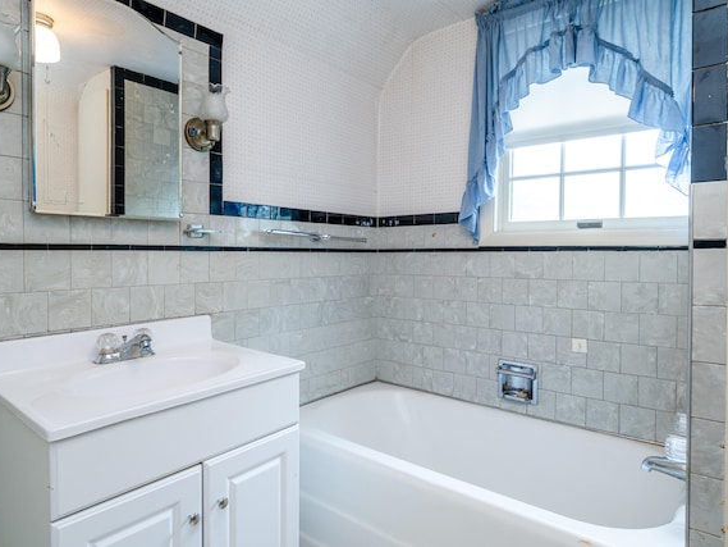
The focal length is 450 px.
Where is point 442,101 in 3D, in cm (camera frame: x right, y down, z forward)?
(44, -96, 255)

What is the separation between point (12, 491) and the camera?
1.19m

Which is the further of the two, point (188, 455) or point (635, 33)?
point (635, 33)

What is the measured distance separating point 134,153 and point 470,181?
1.56 m

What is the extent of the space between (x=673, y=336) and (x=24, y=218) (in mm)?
2447

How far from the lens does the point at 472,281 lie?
244 cm

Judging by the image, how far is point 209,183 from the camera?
6.27 ft

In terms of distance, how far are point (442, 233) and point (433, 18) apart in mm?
1152

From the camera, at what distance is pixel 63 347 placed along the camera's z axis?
1478 mm

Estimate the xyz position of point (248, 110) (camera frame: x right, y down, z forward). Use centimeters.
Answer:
(-54, -76, 210)

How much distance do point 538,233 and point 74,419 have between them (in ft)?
6.62

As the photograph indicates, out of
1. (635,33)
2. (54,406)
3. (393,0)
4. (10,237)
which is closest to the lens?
(54,406)

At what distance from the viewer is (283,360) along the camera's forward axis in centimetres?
159

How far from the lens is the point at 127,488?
3.61ft

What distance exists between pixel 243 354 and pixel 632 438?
5.59 feet

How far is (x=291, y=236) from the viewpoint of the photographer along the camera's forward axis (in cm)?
228

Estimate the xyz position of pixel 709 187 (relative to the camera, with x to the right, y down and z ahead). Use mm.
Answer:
(546, -136, 730)

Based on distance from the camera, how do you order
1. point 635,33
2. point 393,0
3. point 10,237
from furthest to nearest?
point 393,0
point 635,33
point 10,237

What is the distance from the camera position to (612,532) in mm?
1320

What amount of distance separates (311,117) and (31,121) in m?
1.34

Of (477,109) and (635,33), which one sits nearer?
(635,33)

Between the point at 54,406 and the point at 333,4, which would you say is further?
the point at 333,4

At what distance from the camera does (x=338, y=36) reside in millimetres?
2374
